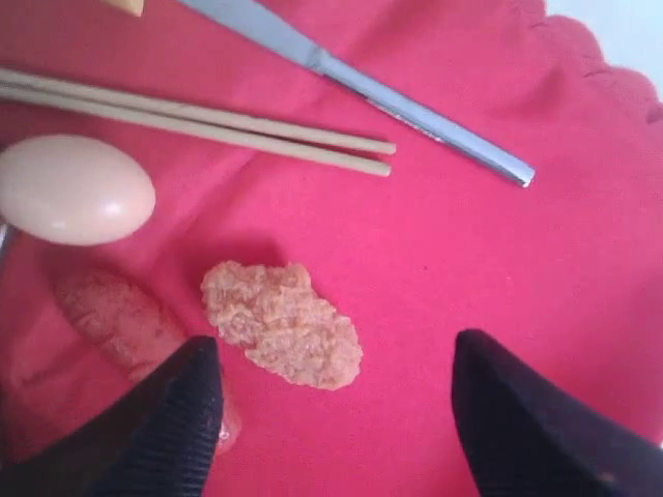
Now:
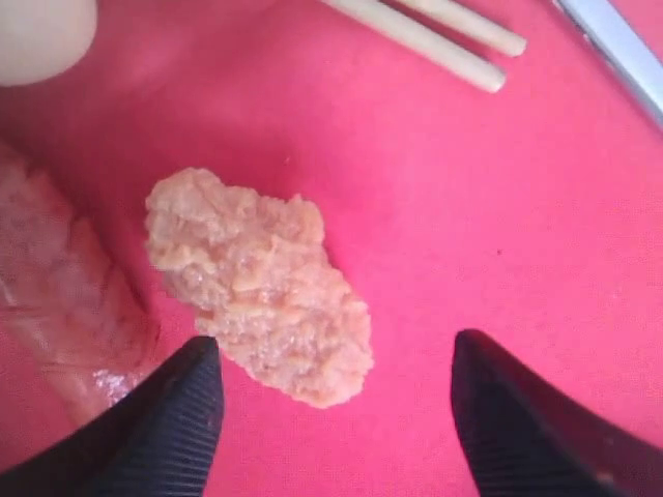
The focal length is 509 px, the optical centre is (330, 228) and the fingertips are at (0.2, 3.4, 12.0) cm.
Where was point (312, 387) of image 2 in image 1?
[328, 376]
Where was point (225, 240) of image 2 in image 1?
[253, 296]
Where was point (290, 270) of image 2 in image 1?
[295, 303]
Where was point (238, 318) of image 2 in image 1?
[271, 339]
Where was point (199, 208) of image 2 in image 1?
[233, 282]
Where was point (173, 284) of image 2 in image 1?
[228, 331]
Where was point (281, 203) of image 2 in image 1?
[280, 268]
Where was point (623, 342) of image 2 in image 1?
[524, 306]
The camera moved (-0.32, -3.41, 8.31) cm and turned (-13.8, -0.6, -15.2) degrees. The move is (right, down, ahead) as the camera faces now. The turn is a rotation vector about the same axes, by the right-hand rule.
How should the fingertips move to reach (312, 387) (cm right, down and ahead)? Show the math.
In image 1: (328, 376)
Lens distortion: small
With the camera's turn undone = (328, 376) rotated by (13.8, 0.6, 15.2) degrees = (312, 246)
Shift in y = 246 - 387 = -141 px
Pixels from centre = 246 - 228 = 18 px
Depth = (focal length * move down - pixels from centre * move ahead) / shift = (509 * (-3.41) - 18 * 8.31) / (-141) = (-1735.69 - 149.58) / (-141) = -1885.27 / (-141) = 13.4 cm
Right of the camera = (x - centre x) * depth / focal length = (312 - 330) * 13.4 / 509 = -0.5 cm
Down from the camera = (y - centre y) * depth / focal length = (387 - 228) * 13.4 / 509 = 4.2 cm
Offset = (right, down, depth) - fingertips = (-0.5, 4.2, 13.4) - (0.2, 3.4, 12.0) = (-0.7, 0.8, 1.4) cm
Between the fingers? maybe
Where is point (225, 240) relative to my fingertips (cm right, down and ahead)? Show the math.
In image 1: (253, 296)
Lens distortion: small
With the camera's turn undone = (253, 296) rotated by (13.8, 0.6, 15.2) degrees = (259, 152)
Shift in y = 152 - 240 = -88 px
Pixels from centre = 152 - 228 = -76 px
Depth = (focal length * move down - pixels from centre * move ahead) / shift = (509 * (-3.41) - (-76) * 8.31) / (-88) = (-1735.69 - (-631.56)) / (-88) = -1104.13 / (-88) = 12.5 cm
Right of the camera = (x - centre x) * depth / focal length = (225 - 330) * 12.5 / 509 = -2.6 cm
Down from the camera = (y - centre y) * depth / focal length = (240 - 228) * 12.5 / 509 = 0.3 cm
Offset = (right, down, depth) - fingertips = (-2.6, 0.3, 12.5) - (0.2, 3.4, 12.0) = (-2.8, -3.1, 0.5) cm
Between the fingers? no
